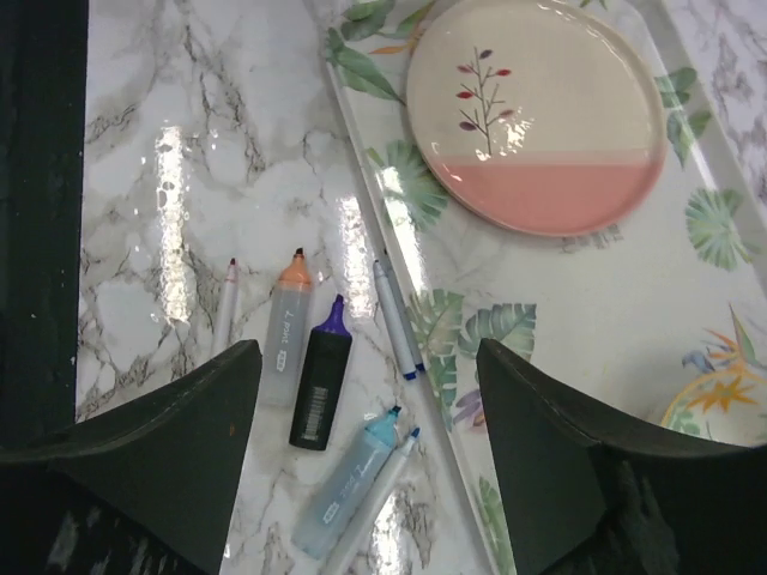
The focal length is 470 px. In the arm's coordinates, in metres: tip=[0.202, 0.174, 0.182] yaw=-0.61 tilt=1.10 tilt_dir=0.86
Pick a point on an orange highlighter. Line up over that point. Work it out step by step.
Orange highlighter: pixel (283, 346)
Spot straight below the gripper: (328, 373)
Gap right in the picture ≈ -0.029 m
Gap up in the picture ≈ 0.016 m
Picture right, in the arm's axes = (cos(yaw), sin(yaw)) = (cos(-0.61), sin(-0.61)) = (0.820, -0.573)
Picture up, in the arm's axes = (-sin(yaw), cos(yaw)) = (0.573, 0.820)
Move = gap right · picture right + gap up · picture up = -0.029 · (0.820, -0.573) + 0.016 · (0.573, 0.820) = (-0.015, 0.030) m
Target = tip + move = (0.202, 0.174) + (-0.015, 0.030) = (0.187, 0.204) m
Distance to move = √((-0.015)² + 0.030²) = 0.034 m
Lined up to begin with (within 0.02 m)? 0.034 ≥ 0.02, so no
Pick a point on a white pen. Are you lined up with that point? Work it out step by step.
White pen: pixel (396, 328)
Spot straight below the gripper: (328, 373)
Gap right in the picture ≈ 0.045 m
Gap up in the picture ≈ 0.030 m
Picture right, in the arm's axes = (cos(yaw), sin(yaw)) = (cos(-0.61), sin(-0.61)) = (0.820, -0.573)
Picture up, in the arm's axes = (-sin(yaw), cos(yaw)) = (0.573, 0.820)
Move = gap right · picture right + gap up · picture up = 0.045 · (0.820, -0.573) + 0.030 · (0.573, 0.820) = (0.054, -0.001) m
Target = tip + move = (0.202, 0.174) + (0.054, -0.001) = (0.256, 0.173) m
Distance to move = √(0.054² + (-0.001)²) = 0.054 m
Lined up (within 0.02 m)? 0.054 ≥ 0.02, so no
